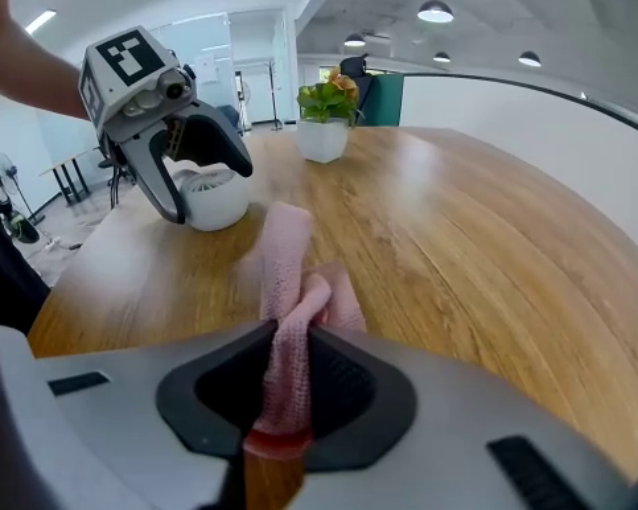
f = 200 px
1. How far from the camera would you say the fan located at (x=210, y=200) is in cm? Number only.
16.0
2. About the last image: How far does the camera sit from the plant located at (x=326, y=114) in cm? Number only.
24.9
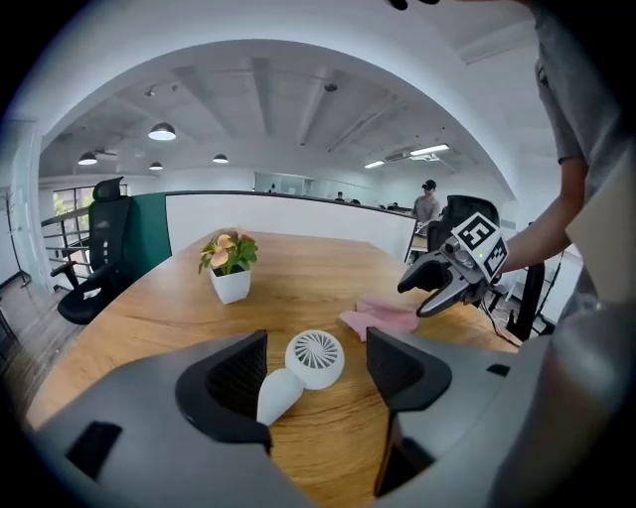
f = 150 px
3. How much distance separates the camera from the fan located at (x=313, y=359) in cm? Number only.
15.0
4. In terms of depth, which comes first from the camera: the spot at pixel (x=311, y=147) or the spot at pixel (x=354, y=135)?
spot at pixel (x=354, y=135)
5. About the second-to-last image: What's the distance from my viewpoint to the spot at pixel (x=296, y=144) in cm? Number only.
40.3
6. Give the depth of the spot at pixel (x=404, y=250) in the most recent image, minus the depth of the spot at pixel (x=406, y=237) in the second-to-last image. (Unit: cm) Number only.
100.4
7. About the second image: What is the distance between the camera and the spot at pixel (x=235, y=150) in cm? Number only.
445.0
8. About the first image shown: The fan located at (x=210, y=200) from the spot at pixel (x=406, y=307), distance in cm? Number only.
18.1
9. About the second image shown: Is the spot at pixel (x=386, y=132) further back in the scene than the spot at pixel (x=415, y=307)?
Yes.
